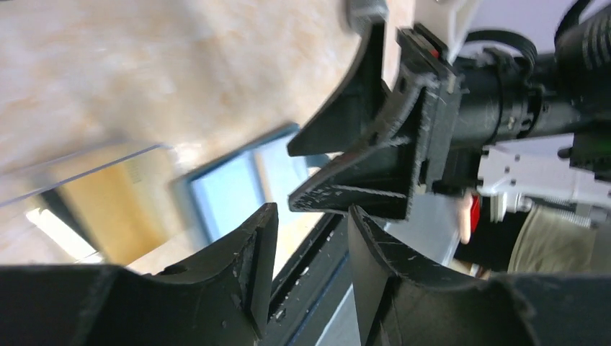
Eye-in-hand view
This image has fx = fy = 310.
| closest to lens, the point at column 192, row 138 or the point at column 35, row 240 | the point at column 35, row 240 |
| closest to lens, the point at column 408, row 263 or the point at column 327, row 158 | the point at column 408, row 263 |
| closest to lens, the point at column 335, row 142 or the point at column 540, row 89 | the point at column 540, row 89 |
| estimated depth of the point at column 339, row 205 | 21.0 centimetres |
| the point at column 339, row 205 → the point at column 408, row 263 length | 12.8 centimetres |
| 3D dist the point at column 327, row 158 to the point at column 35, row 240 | 28.8 centimetres |
